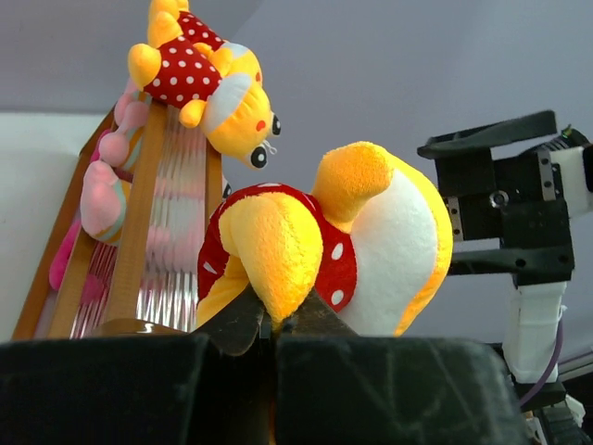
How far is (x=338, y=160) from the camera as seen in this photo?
15.5 cm

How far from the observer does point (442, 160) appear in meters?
0.331

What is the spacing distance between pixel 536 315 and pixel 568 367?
0.506 meters

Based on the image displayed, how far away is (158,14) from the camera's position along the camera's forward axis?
41.8 centimetres

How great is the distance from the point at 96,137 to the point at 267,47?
426mm

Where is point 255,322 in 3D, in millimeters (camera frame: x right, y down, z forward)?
(-10, 22, 84)

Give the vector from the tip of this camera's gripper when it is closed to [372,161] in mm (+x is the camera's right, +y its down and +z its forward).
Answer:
(36, -44, 1)

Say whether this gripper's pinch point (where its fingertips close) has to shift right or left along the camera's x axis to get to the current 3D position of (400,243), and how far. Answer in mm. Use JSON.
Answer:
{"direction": "right", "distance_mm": 55}

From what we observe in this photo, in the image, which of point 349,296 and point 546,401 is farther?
point 546,401

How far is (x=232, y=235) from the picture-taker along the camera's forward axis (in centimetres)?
12.4

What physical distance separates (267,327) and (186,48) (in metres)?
0.440

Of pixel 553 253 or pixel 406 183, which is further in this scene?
pixel 553 253

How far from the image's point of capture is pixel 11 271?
0.483m

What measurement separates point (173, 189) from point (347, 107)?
1.716 feet

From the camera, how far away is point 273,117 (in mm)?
511

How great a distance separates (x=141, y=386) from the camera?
31 millimetres

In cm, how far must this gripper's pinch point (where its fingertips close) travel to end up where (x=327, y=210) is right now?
3.2

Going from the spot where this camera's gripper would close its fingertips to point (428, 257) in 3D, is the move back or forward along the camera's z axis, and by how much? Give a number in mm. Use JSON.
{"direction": "forward", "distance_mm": 28}

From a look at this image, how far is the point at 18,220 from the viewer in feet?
1.725

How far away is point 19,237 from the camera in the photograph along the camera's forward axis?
51.4 cm

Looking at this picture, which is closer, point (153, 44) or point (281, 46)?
point (153, 44)

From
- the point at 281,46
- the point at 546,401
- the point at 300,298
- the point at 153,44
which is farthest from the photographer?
the point at 281,46

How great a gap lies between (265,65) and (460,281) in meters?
0.661

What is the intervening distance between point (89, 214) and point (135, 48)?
185mm

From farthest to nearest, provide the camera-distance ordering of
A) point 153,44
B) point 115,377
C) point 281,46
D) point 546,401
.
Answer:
point 281,46 → point 546,401 → point 153,44 → point 115,377

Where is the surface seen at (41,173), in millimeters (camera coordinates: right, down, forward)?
(-427, -89, 594)

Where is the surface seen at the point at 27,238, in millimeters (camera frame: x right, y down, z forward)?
(-395, 16, 521)
